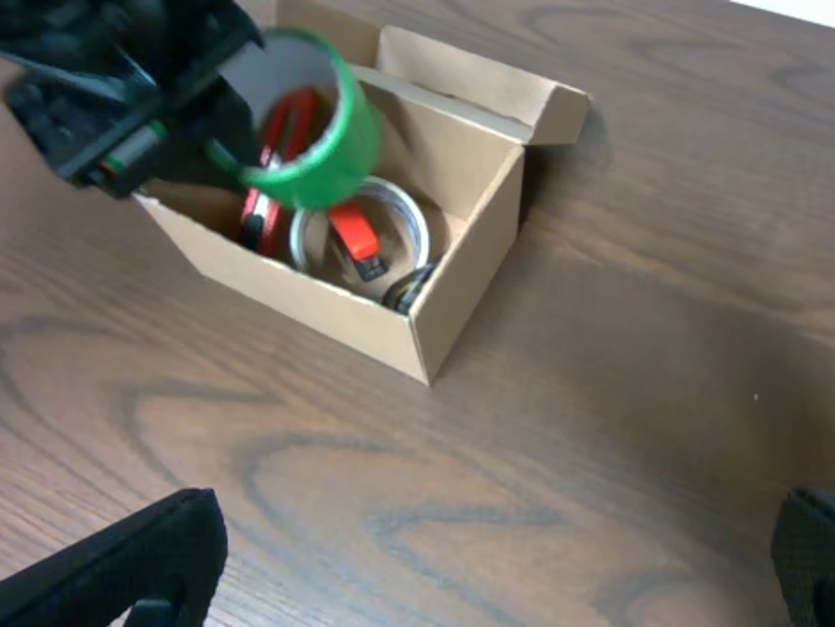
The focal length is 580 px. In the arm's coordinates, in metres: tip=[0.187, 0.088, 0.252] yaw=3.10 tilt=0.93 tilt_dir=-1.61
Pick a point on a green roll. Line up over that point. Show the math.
Green roll: pixel (298, 61)
Spot straight below the gripper: (494, 608)
Gap right in the picture ~ -0.107 m
Gap up in the picture ~ 0.254 m
Picture right, in the arm's axes = (cos(yaw), sin(yaw)) = (cos(3.10), sin(3.10)) = (-0.999, 0.042)
Picture up, in the arm's axes = (-sin(yaw), cos(yaw)) = (-0.042, -0.999)
Move = gap right * picture right + gap up * picture up = -0.107 * (-0.999, 0.042) + 0.254 * (-0.042, -0.999) = (0.096, -0.258) m
Goal = tip + move = (0.187, 0.088) + (0.096, -0.258) = (0.283, -0.170) m
Distance to move = sqrt(0.096**2 + (-0.258)**2) = 0.275 m
Lined up before the move (within 0.02 m)? 0.275 >= 0.02, so no
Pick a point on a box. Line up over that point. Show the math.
Box: pixel (470, 108)
Spot straight below the gripper: (494, 608)
Gap right in the picture ~ -0.018 m
Gap up in the picture ~ 0.281 m
Picture right, in the arm's axes = (cos(yaw), sin(yaw)) = (cos(3.10), sin(3.10)) = (-0.999, 0.042)
Picture up, in the arm's axes = (-sin(yaw), cos(yaw)) = (-0.042, -0.999)
Move = gap right * picture right + gap up * picture up = -0.018 * (-0.999, 0.042) + 0.281 * (-0.042, -0.999) = (0.006, -0.281) m
Goal = tip + move = (0.187, 0.088) + (0.006, -0.281) = (0.193, -0.193) m
Distance to move = sqrt(0.006**2 + (-0.281)**2) = 0.281 m
Lined up before the move (within 0.02 m)? 0.281 >= 0.02, so no
